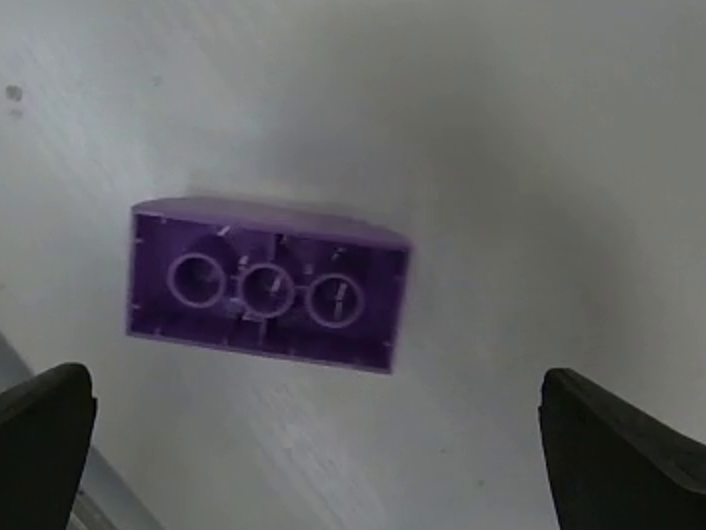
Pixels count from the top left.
**Work out how far the spot at pixel (x=573, y=171) is from the camera's viewpoint. Answer in centimeters.**
18.9 centimeters.

**For this image, determine the depth of the spot at pixel (x=531, y=171). Answer in centimeters.**
19.0 centimeters.

**depth from camera for the spot at pixel (x=219, y=175)
Answer in centimeters.**
19.3 centimeters.

**How far away does the spot at pixel (x=633, y=519) sit from the point where this was shot in centimeters?**
10.0 centimeters.

**At what distance from the camera does the spot at pixel (x=127, y=87) appear in centimeters?**
18.8 centimeters.

**Checking: how far is the spot at pixel (x=465, y=233) from my camera right now in centimeters?**
19.5 centimeters.

